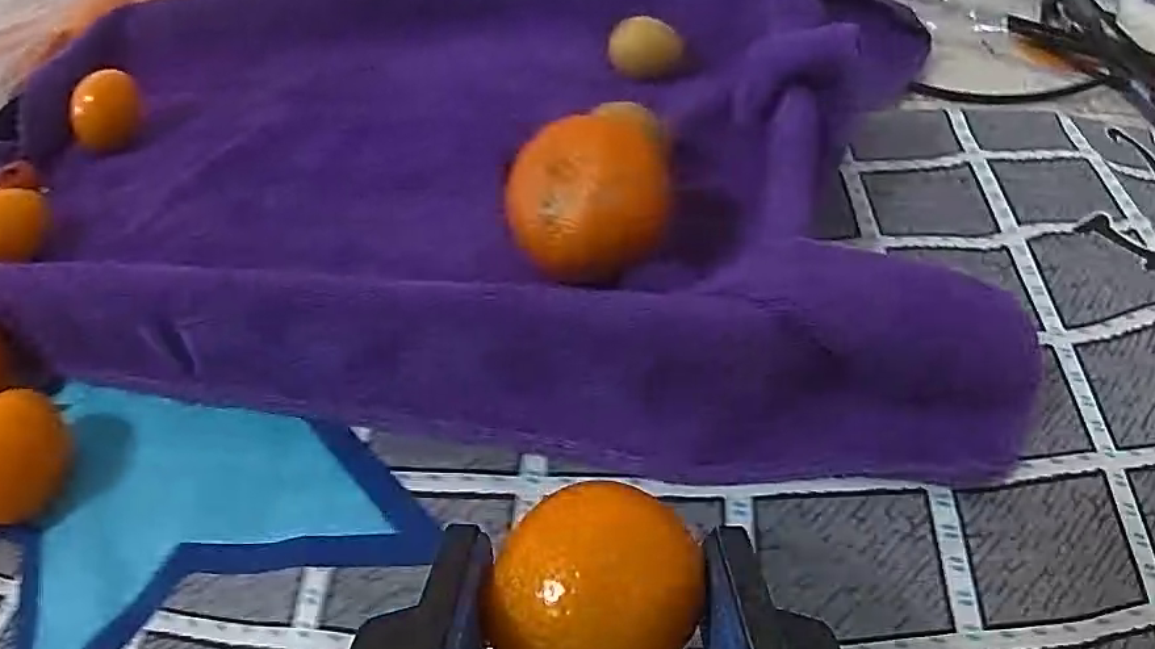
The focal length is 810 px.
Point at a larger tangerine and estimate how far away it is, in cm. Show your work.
Location: (588, 200)
Endpoints: (503, 201), (672, 188)
Apparent size = √((672 - 503)² + (201 - 188)²) = 169 px
True size ≈ 4.1 cm
Depth = focal length · true size / apparent size = 810 · 4.1 / 169 = 19.7 cm
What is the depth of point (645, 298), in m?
0.151
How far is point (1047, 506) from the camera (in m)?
0.148
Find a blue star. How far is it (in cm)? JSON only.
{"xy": [174, 489], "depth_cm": 17.4}
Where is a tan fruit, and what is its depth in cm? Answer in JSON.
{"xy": [647, 49], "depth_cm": 26.8}
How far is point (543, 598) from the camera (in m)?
0.102
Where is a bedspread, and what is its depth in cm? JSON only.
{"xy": [1107, 502], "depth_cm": 14.4}
